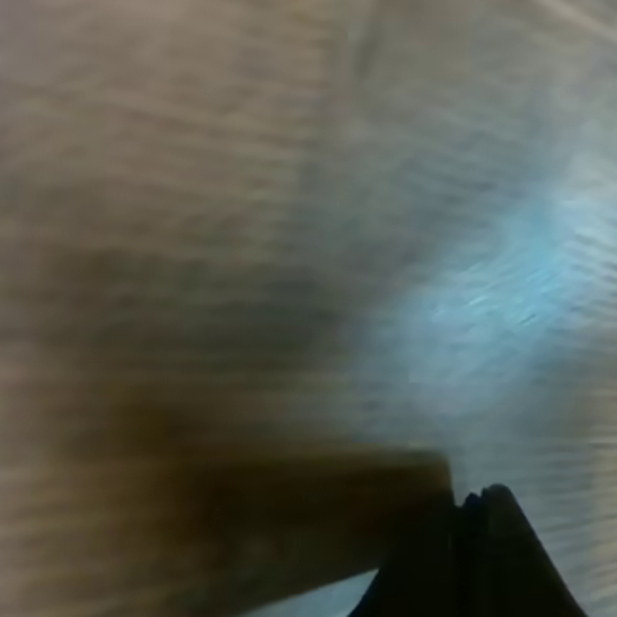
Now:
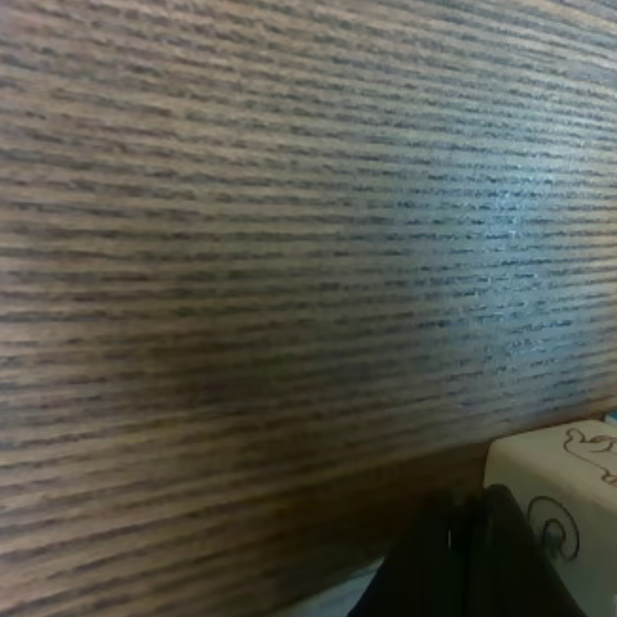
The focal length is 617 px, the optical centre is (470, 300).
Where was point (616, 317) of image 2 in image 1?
out of view
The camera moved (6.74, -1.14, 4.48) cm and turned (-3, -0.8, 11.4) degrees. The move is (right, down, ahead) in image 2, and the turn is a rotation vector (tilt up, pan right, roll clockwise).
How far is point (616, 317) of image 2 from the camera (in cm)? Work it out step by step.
Same point in image 1: out of view, so can't triangulate
Depth by eye ≈ 12.5 cm
